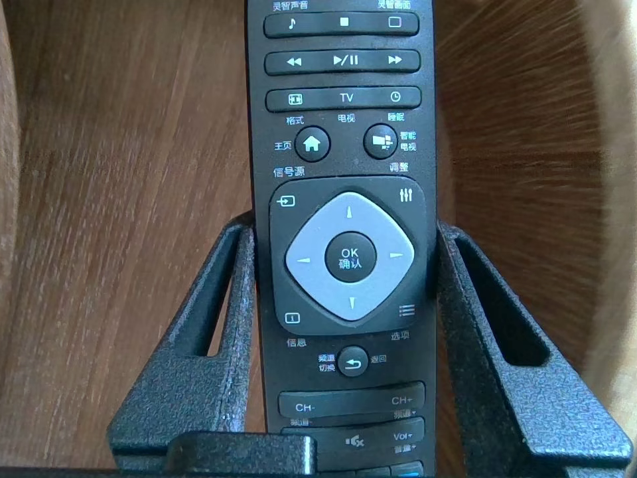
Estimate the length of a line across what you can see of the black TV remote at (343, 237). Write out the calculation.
Real span ≈ 4.8 cm
Edge pixels: (255, 239), (436, 236)
Span in pixels = √((436 - 255)² + (239 - 236)²) = 181 px
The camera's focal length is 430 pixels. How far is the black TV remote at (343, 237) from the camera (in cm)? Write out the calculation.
Distance = focal length · real span / span in pixels = 430 · 4.8 / 181 = 11.4 cm
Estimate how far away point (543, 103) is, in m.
0.137
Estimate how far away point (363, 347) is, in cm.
11.5
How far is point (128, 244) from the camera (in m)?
0.210
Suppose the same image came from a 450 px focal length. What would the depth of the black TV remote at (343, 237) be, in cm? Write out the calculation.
Distance = focal length · real span / span in pixels = 450 · 4.8 / 181 = 11.9 cm
